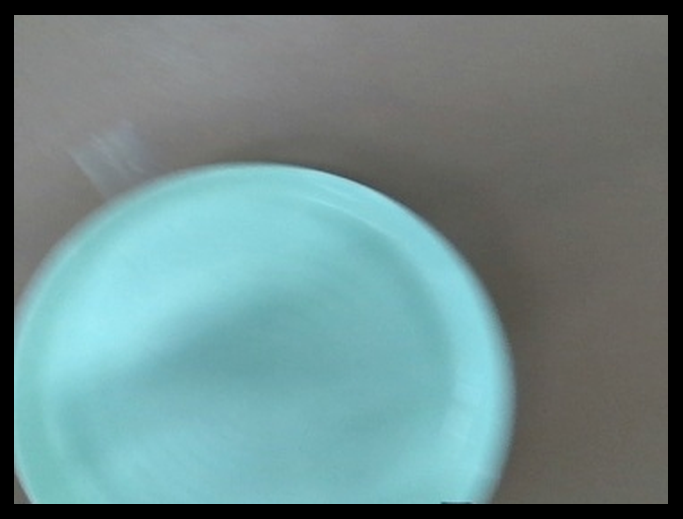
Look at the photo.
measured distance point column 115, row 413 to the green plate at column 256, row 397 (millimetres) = 55
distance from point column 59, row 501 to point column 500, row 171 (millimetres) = 211
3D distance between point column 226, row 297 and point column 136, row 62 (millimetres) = 91
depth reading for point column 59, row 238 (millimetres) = 247
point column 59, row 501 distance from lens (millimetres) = 261
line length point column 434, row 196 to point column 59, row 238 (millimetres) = 140
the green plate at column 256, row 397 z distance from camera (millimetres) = 271
